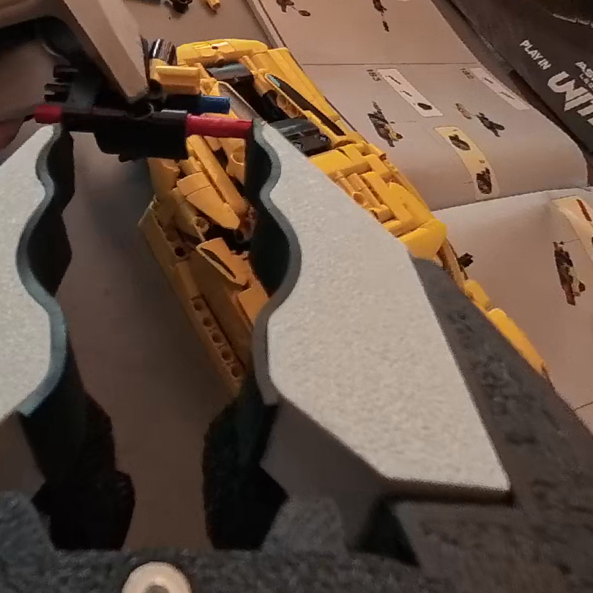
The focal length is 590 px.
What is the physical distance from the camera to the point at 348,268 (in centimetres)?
9.6

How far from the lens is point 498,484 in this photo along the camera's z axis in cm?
7.3

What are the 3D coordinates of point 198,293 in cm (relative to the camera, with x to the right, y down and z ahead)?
(-4.5, -0.3, 26.3)

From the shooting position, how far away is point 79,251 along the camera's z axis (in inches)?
9.97

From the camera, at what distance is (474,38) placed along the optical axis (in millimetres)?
522

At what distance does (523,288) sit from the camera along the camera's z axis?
1.189ft

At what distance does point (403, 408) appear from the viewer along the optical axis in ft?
0.254

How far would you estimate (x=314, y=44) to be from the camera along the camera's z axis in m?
0.403

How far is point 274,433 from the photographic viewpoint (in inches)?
2.97

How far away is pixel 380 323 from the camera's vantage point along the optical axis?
88 mm
